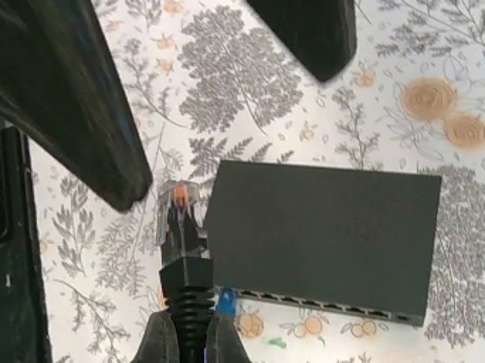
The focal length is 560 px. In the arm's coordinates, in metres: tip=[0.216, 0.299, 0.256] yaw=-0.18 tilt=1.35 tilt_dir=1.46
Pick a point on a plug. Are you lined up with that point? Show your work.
Plug: pixel (180, 224)
Where the gripper would land, going straight down: (196, 326)
Error right in the picture ≈ 0.002 m
Error up in the picture ≈ 0.017 m
Picture right, in the arm's axes = (cos(yaw), sin(yaw)) = (cos(-0.18), sin(-0.18)) = (0.984, -0.179)
Picture up, in the arm's axes = (-sin(yaw), cos(yaw)) = (0.179, 0.984)
Move = error right · picture right + error up · picture up = 0.002 · (0.984, -0.179) + 0.017 · (0.179, 0.984) = (0.005, 0.016) m
Goal = tip + move = (0.216, 0.299) + (0.005, 0.016) = (0.221, 0.315) m
Length of the move = √(0.005² + 0.016²) = 0.017 m
Lined up (within 0.02 m)? 0.017 < 0.02, so yes
